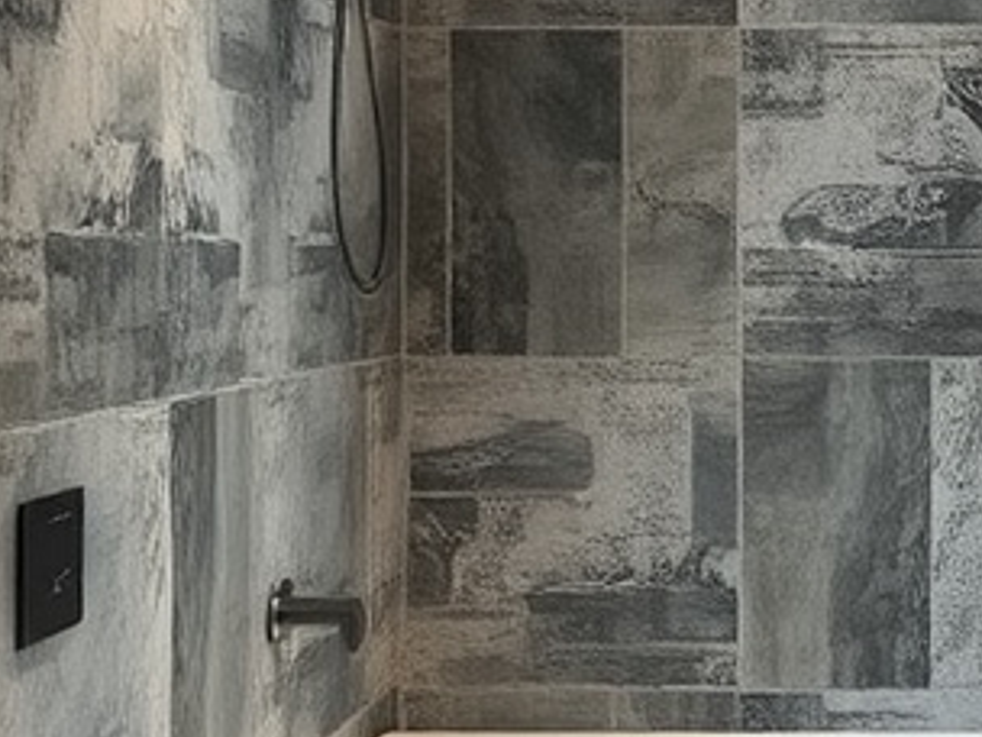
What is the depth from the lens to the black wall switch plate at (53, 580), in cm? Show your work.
Edge pixels: (49, 493), (49, 642)
True span across the line of sight ~ 14.0 cm
Apparent span = 642 - 493 = 149 px
Focal length ~ 2920 px
Depth = focal length * true span / apparent span = 2920 * 14.0 / 149 = 274.4 cm
